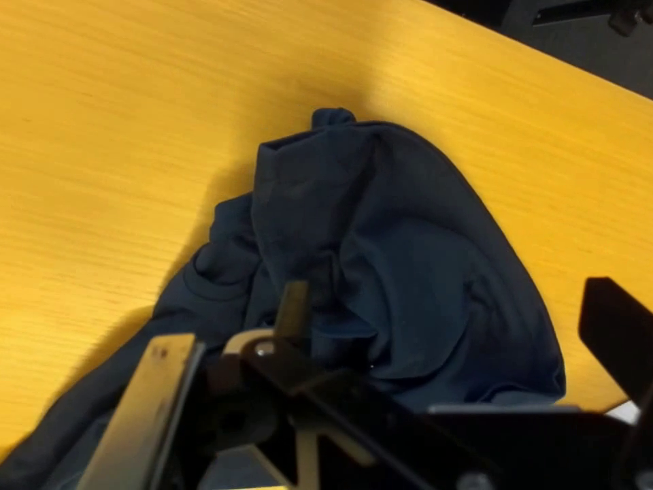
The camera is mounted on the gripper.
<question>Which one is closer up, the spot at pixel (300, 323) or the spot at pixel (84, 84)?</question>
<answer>The spot at pixel (300, 323).</answer>
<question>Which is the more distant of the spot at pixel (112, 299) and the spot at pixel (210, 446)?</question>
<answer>The spot at pixel (112, 299).</answer>
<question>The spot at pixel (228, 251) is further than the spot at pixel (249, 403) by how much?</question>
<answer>20.8 centimeters.</answer>
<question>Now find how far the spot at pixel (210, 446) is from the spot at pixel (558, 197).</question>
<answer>32.4 centimeters.</answer>
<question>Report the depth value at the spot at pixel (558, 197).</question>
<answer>35.5 centimeters.</answer>
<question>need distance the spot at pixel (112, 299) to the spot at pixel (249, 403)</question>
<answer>25.5 centimeters.</answer>
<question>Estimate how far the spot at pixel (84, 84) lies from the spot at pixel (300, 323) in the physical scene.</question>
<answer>23.0 centimeters.</answer>
